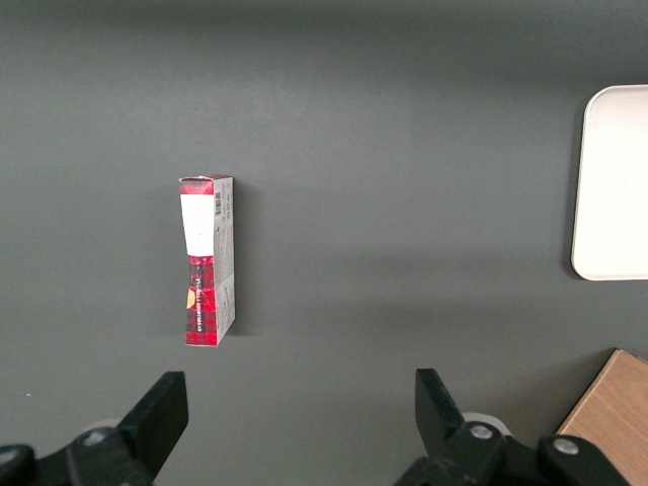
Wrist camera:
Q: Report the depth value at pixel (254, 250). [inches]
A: Roughly 21.7 inches from the viewpoint.
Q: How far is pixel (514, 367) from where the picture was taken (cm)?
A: It's about 58.3 centimeters away.
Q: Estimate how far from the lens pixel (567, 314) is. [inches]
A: Approximately 22.5 inches.
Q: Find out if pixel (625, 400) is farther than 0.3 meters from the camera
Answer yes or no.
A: yes
